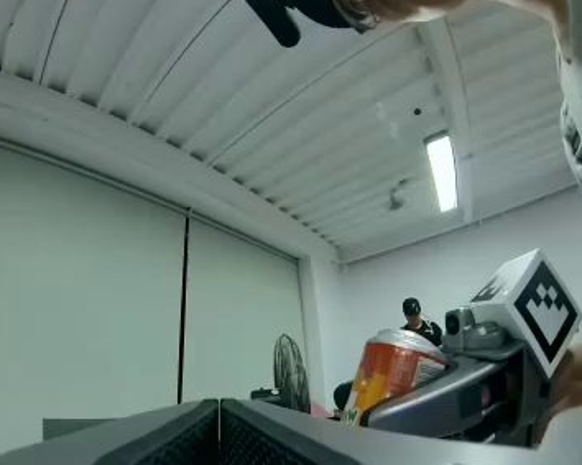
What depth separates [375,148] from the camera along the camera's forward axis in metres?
2.331

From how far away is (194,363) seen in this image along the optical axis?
1.578 metres

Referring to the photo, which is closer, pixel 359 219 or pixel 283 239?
pixel 283 239

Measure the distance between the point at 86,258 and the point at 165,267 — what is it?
599 millimetres

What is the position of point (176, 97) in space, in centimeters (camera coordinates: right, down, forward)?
(-73.5, -98.3, 156.8)

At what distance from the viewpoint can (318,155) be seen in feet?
7.586

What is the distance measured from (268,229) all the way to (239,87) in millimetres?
1438

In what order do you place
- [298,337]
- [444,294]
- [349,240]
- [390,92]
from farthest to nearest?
[349,240]
[444,294]
[298,337]
[390,92]

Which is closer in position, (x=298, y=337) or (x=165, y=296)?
(x=165, y=296)

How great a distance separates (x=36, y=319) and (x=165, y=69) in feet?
5.581

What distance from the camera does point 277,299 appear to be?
8.980 feet

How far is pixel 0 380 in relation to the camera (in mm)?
533

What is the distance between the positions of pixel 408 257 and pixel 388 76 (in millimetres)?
2659

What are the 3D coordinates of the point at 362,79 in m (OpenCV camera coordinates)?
(0.536, -1.075, 1.725)

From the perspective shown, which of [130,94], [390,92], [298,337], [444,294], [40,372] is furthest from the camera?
[444,294]

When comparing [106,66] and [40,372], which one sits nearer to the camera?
[40,372]

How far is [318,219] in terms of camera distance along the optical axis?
10.673ft

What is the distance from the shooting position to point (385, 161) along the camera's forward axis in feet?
8.183

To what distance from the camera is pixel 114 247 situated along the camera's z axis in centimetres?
140.0

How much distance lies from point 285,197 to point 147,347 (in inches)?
79.92

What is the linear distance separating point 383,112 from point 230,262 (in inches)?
72.47

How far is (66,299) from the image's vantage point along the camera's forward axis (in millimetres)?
1009

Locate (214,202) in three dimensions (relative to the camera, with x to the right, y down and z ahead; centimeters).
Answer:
(-65.6, -27.6, 213.2)
